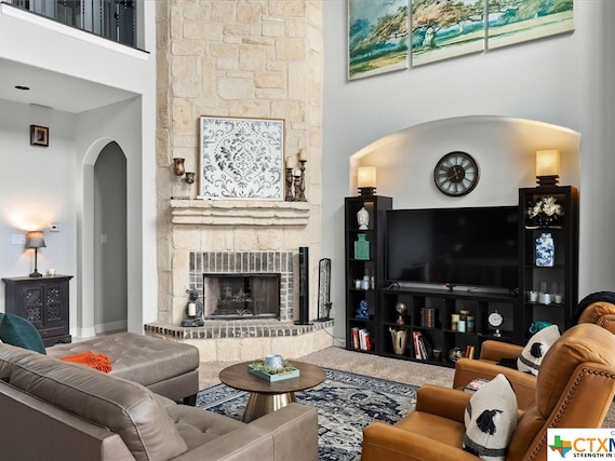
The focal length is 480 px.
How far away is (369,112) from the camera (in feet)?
17.4

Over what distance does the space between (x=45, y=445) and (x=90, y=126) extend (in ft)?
16.7

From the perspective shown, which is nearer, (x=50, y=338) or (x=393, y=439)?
(x=393, y=439)

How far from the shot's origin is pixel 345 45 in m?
5.51

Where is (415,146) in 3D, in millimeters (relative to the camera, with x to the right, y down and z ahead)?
(1166, -911, 5164)

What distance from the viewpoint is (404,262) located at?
16.8ft

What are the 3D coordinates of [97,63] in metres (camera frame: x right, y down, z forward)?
(-2.16, -1.73, 4.85)

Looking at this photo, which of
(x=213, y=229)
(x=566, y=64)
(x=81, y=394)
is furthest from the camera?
(x=213, y=229)

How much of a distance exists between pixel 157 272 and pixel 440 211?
3178 mm

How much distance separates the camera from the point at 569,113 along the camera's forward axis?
415 centimetres

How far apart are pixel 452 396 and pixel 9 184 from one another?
17.6ft

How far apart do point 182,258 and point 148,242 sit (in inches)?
17.2

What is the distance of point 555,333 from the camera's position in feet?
9.13

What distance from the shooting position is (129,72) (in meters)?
5.14

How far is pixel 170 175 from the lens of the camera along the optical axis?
5280 mm

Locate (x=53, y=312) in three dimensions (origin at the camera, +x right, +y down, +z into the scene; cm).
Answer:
(-296, 96, 548)

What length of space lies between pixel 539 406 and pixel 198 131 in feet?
14.7

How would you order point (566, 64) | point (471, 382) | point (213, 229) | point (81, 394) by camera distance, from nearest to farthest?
point (81, 394) → point (471, 382) → point (566, 64) → point (213, 229)

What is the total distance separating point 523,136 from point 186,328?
3.85m

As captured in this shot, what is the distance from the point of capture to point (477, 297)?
4501 mm

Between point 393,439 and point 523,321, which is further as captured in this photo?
point 523,321

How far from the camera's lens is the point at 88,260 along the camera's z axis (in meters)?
6.09
